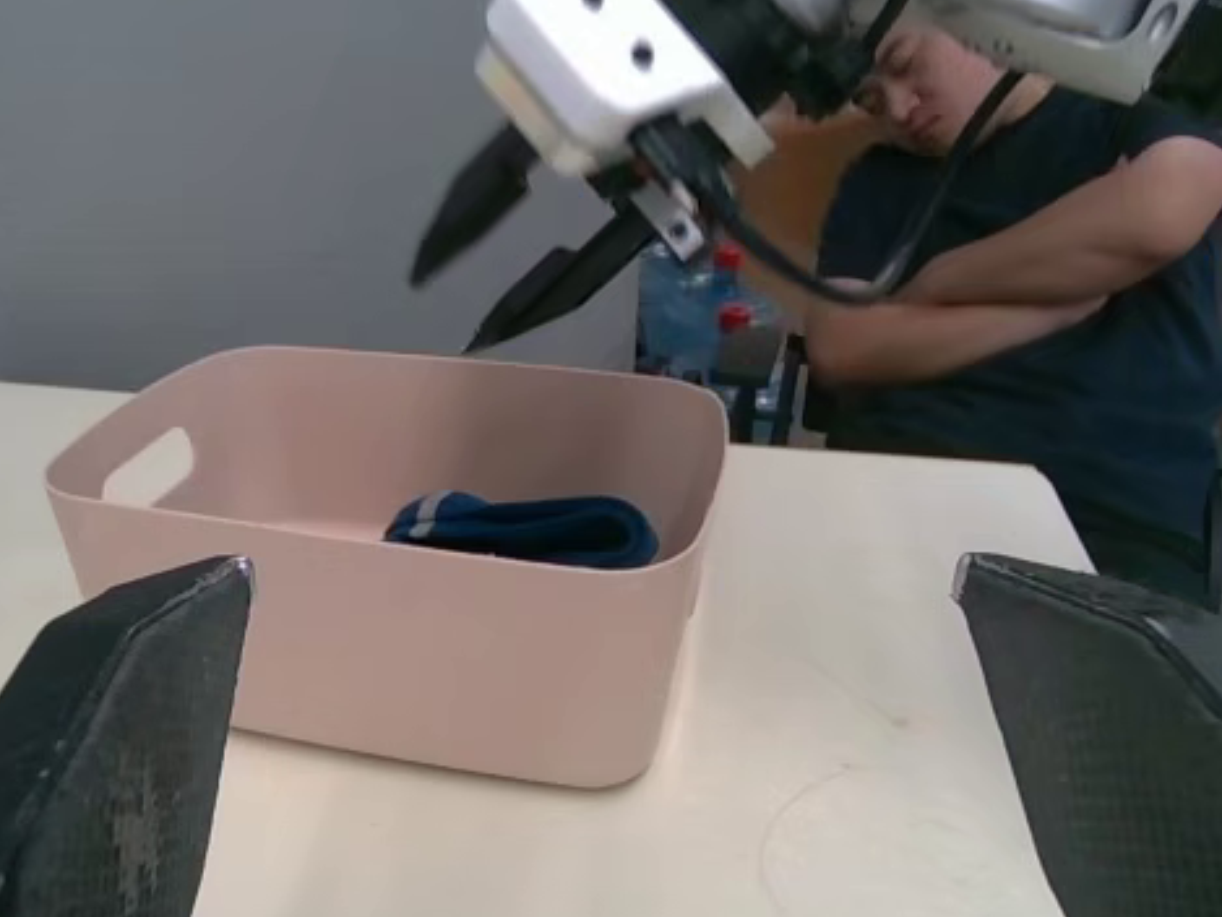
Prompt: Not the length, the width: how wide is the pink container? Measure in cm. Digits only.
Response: 21.3

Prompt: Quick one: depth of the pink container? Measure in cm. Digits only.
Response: 48.2

